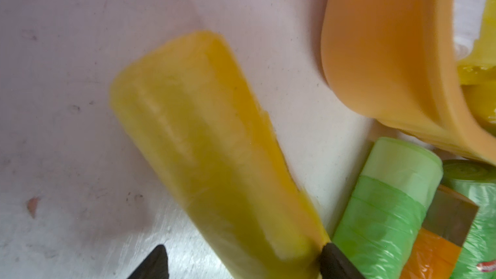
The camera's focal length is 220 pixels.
### Which would survive longer if the image were gradually cropped from the right: the yellow plastic trash-bag roll at (231, 202) or the green roll at (400, 177)?
the yellow plastic trash-bag roll

### Which would a tape measure from the camera show a smaller reading for, the yellow plastic trash-bag roll at (231, 202) or the green roll at (400, 177)?
the yellow plastic trash-bag roll

### Two claims: the green roll at (400, 177) is to the left of the yellow plastic trash-bag roll at (231, 202), or the green roll at (400, 177) is to the right of the yellow plastic trash-bag roll at (231, 202), from the camera's view. Which direction appears in the false claim: left or right?
left

